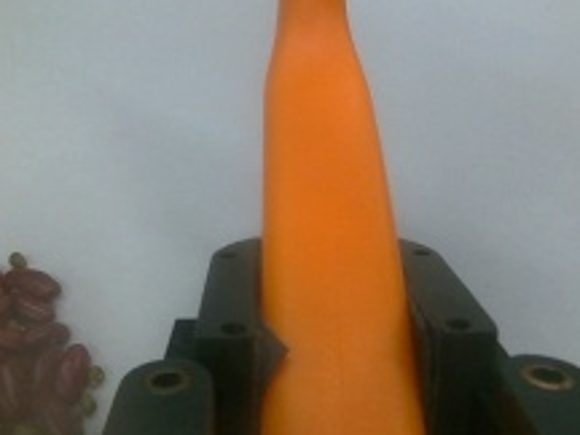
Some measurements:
The depth at the spot at <551, 339> is 164 mm.
By my estimate, the spot at <92, 103> is 225 mm from the camera.
In camera coordinates, the spot at <578, 208> has a depth of 198 mm.
The image puts the brush at <331, 334> at a depth of 85 mm.
